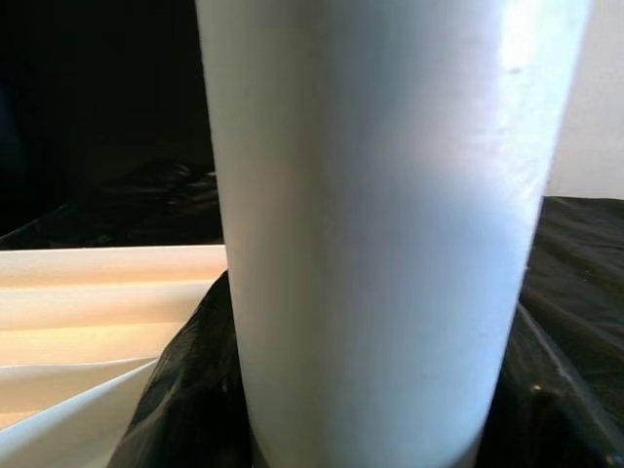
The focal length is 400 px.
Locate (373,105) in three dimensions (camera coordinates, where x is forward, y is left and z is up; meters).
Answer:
(0.044, -0.007, 0.014)

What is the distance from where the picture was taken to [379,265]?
51 mm

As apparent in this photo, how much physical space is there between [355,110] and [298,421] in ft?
0.138

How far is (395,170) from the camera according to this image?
0.047 metres

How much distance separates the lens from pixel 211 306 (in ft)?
0.222

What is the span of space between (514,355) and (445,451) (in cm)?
1.7

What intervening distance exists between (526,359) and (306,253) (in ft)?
0.115

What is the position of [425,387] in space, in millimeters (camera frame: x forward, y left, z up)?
(51, -15, -21)

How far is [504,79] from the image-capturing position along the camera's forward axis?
44 mm

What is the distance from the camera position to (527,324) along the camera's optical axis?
61mm

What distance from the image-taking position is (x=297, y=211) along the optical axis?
0.051 meters

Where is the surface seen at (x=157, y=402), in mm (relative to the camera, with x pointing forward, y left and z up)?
(55, 22, -24)

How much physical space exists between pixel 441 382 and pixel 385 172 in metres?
0.028

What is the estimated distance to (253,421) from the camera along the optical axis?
62 millimetres

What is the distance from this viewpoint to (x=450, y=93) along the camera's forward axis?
4.4 cm

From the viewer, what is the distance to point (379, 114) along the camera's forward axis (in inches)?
1.74
